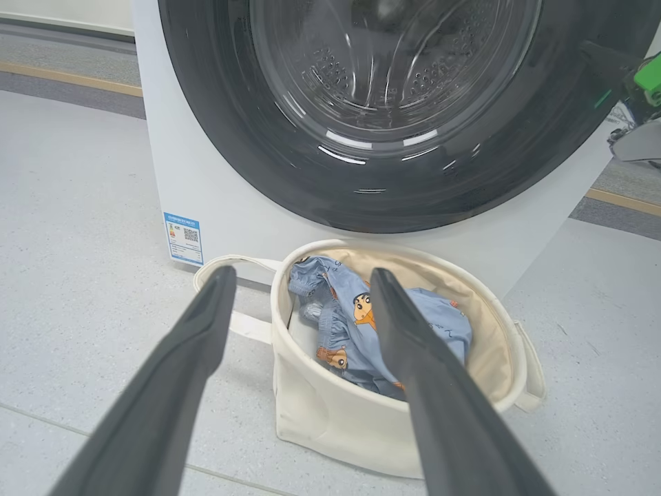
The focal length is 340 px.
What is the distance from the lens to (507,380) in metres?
0.39

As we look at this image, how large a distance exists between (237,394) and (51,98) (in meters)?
1.45

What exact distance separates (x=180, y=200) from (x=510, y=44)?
1.743 feet

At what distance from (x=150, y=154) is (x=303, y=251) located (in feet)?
2.78

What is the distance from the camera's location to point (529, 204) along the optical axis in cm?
48.1

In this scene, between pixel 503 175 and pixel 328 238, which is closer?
pixel 503 175

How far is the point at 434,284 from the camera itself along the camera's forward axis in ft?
1.81

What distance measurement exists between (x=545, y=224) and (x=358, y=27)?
375mm

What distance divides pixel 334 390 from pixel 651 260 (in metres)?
1.32

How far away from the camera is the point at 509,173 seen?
16.78 inches

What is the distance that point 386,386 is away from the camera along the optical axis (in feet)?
1.39

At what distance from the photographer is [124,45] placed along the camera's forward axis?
1.45 m

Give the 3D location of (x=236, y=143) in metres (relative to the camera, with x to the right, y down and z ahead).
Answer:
(-0.129, -0.144, 0.462)

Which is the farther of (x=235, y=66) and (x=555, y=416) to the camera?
(x=555, y=416)

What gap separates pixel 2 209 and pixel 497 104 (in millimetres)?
1063

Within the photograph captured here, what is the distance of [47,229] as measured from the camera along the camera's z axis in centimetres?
73.9

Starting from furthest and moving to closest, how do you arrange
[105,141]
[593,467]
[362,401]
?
[105,141] → [593,467] → [362,401]

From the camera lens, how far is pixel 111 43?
1.44 meters

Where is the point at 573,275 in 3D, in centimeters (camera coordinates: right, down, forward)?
(70.2, 7.9, 97.3)

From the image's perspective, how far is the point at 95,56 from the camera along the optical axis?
4.369 ft

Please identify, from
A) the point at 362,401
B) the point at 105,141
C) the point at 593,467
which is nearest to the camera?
the point at 362,401

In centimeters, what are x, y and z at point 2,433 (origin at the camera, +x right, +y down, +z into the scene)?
(-46.6, 26.3, 42.0)

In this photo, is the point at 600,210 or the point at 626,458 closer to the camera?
the point at 626,458
